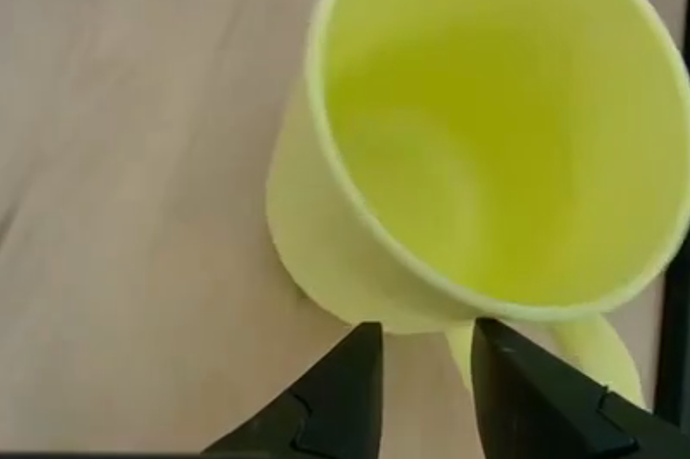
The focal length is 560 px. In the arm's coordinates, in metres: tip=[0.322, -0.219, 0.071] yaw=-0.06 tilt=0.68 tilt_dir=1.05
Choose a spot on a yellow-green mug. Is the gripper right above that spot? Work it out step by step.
Yellow-green mug: at (482, 188)
Where the gripper would land: (324, 372)
Error right in the image ≈ 0.046 m
Error up in the image ≈ 0.058 m
Image right, in the arm's axes = (cos(yaw), sin(yaw)) = (cos(-0.06), sin(-0.06)) = (0.998, -0.060)
Image up, in the arm's axes = (-sin(yaw), cos(yaw)) = (0.060, 0.998)
Move = error right * image right + error up * image up = 0.046 * (0.998, -0.060) + 0.058 * (0.060, 0.998) = (0.049, 0.055) m
New position = tip + move = (0.322, -0.219) + (0.049, 0.055) = (0.371, -0.164) m
Distance to move = sqrt(0.049^2 + 0.055^2) = 0.074 m
Lined up (within 0.02 m)? 0.074 >= 0.02, so no
